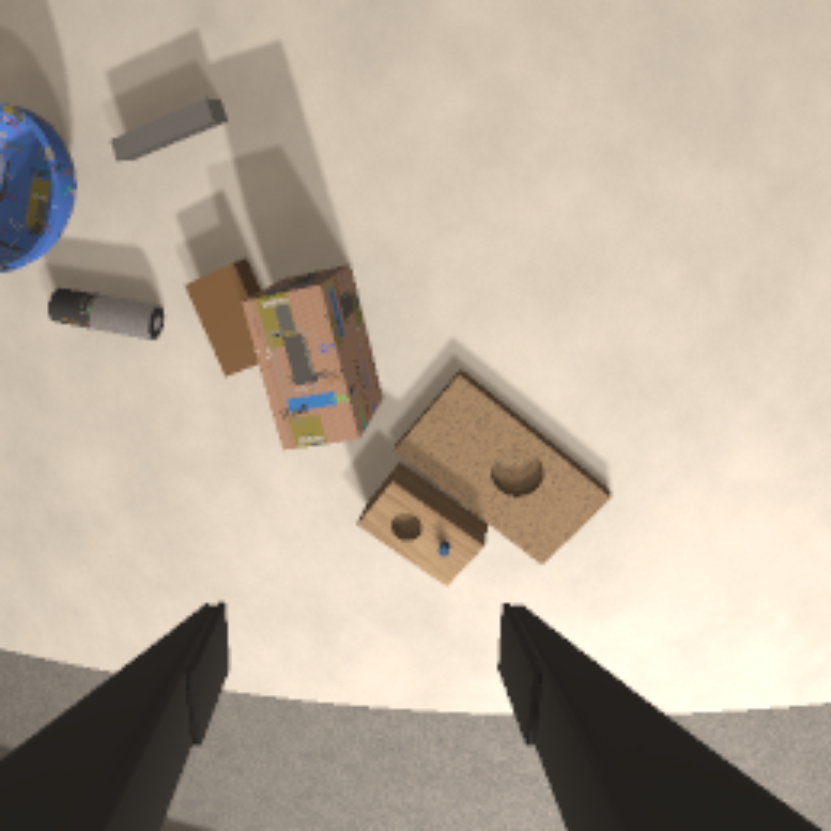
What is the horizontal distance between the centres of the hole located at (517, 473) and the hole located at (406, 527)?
7 cm
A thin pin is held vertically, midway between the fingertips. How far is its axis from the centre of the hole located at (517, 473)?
8 cm
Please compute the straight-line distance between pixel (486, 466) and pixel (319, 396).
11 cm
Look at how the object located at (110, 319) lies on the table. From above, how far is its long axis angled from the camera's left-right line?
8 degrees
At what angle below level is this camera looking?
68 degrees
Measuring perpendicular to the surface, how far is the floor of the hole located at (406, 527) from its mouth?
1 cm
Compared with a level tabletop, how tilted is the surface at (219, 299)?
0 degrees
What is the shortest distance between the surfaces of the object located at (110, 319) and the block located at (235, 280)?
3 cm
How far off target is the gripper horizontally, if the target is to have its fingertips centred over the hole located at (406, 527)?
11 cm
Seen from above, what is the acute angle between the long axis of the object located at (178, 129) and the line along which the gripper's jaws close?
18 degrees
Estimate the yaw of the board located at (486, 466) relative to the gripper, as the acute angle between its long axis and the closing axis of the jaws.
36 degrees
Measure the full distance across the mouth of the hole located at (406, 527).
2 cm
